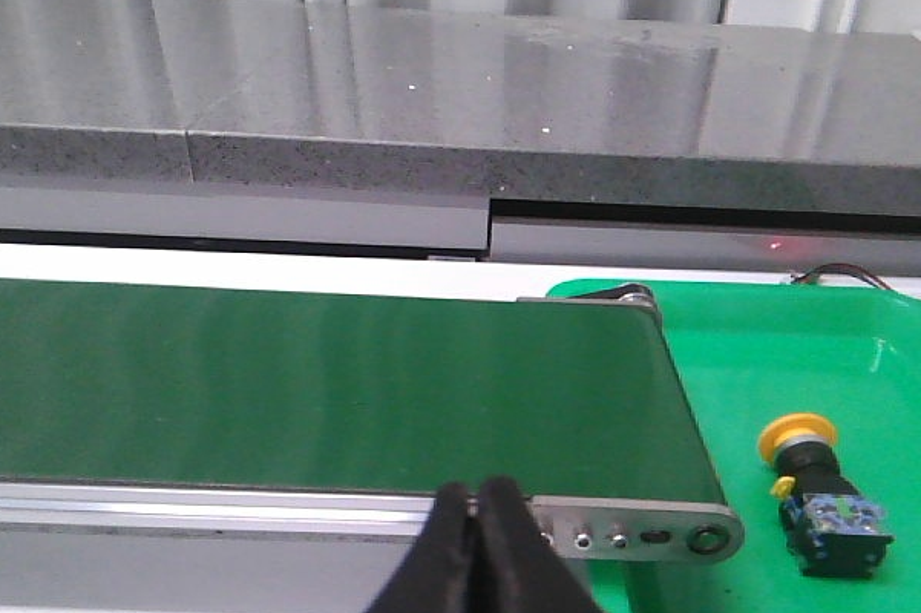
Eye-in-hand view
Is the green tray at column 848, row 598 positioned less than 30 inches from the arm's fingertips? Answer yes or no.
Answer: Yes
